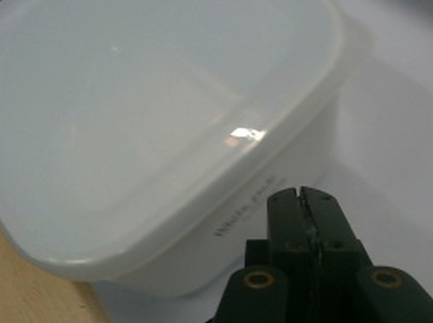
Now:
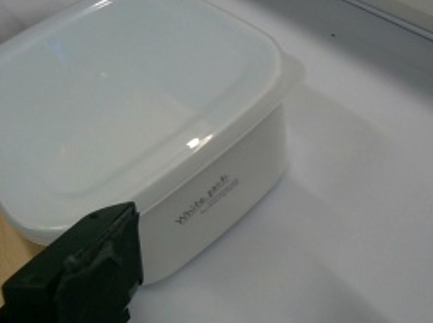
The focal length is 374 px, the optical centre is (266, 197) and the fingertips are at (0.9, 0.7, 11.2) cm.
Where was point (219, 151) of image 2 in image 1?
[270, 152]
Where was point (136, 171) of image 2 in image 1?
[174, 177]
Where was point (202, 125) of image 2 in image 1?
[252, 114]
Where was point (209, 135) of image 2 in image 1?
[260, 131]
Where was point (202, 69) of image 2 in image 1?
[245, 36]
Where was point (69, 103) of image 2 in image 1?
[79, 86]
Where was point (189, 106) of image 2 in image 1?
[232, 90]
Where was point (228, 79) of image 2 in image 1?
[279, 51]
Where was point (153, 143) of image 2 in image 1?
[191, 139]
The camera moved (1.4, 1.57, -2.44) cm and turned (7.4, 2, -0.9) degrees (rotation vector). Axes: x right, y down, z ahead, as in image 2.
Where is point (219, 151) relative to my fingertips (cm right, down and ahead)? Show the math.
Same point in image 1: (270, 152)
Lens distortion: small
Without the rotation = (270, 152) rotated by (-7.4, -2, 0.9) degrees = (257, 200)
Parallax in y = 200 − 151 = 49 px
Pixels from centre = 200 − 197 = 3 px
Depth = (focal length × move down − pixels from centre × move ahead) / parallax = (374 × 1.57 − 3 × (-2.44)) / 49 = (587.18 − (-7.32)) / 49 = 594.5 / 49 = 12.1 cm
Right of the camera = (x − centre x) × depth / focal length = (219 − 266) × 12.1 / 374 = -1.5 cm
Down from the camera = (y − centre y) × depth / focal length = (151 − 197) × 12.1 / 374 = -1.5 cm
From the fingertips = (right, down, depth) − fingertips = (-1.5, -1.5, 12.1) − (0.9, 0.7, 11.2) = (-2.4, -2.2, 0.9) cm
Is that point where the fingertips would close? maybe
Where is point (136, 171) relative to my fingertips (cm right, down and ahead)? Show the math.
Same point in image 1: (174, 177)
Lens distortion: small
Without the rotation = (174, 177) rotated by (-7.4, -2, 0.9) degrees = (160, 224)
Parallax in y = 224 − 171 = 53 px
Pixels from centre = 224 − 197 = 27 px
Depth = (focal length × move down − pixels from centre × move ahead) / parallax = (374 × 1.57 − 27 × (-2.44)) / 53 = (587.18 − (-65.88)) / 53 = 653.06 / 53 = 12.3 cm
Right of the camera = (x − centre x) × depth / focal length = (136 − 266) × 12.3 / 374 = -4.3 cm
Down from the camera = (y − centre y) × depth / focal length = (171 − 197) × 12.3 / 374 = -0.9 cm
From the fingertips = (right, down, depth) − fingertips = (-4.3, -0.9, 12.3) − (0.9, 0.7, 11.2) = (-5.2, -1.6, 1.1) cm
Is that point where the fingertips would close? no
